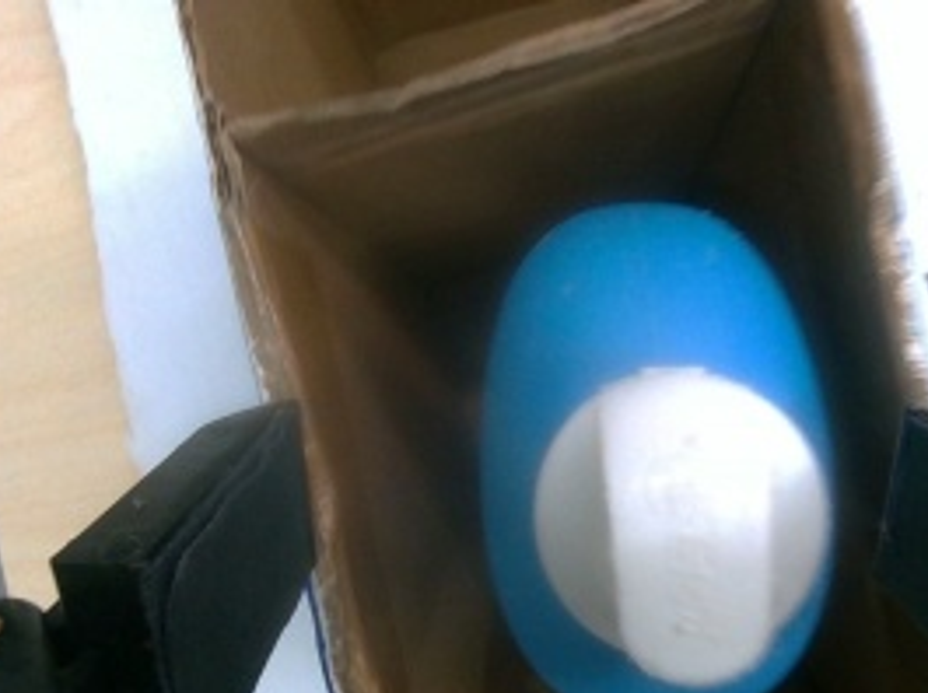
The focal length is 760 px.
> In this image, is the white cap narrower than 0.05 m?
Yes
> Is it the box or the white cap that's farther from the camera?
The box
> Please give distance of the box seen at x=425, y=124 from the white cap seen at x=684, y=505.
0.084 m
